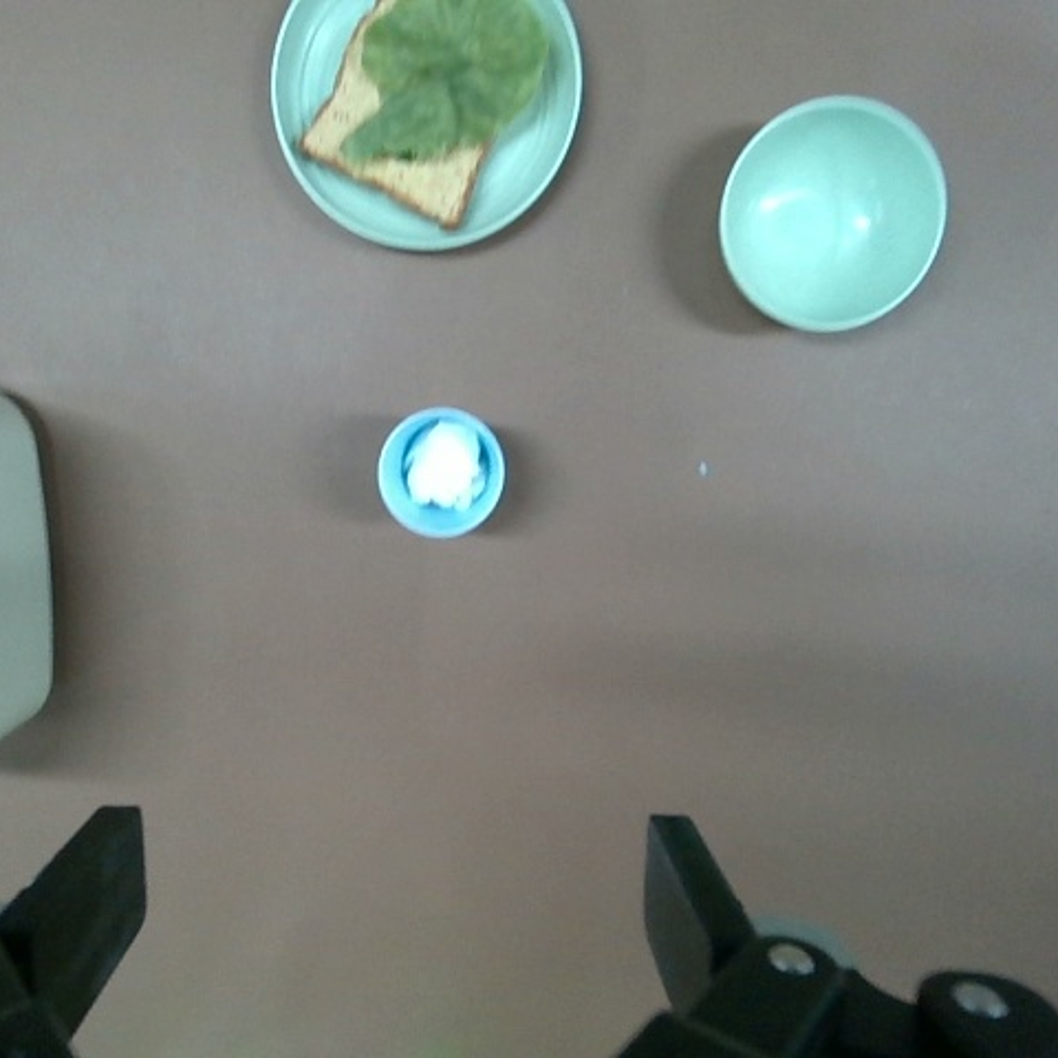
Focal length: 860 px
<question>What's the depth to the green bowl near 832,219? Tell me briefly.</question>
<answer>The depth of the green bowl near 832,219 is 55 cm.</answer>
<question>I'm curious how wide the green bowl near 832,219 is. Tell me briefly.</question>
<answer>The span of the green bowl near 832,219 from edge to edge is 13 cm.</answer>
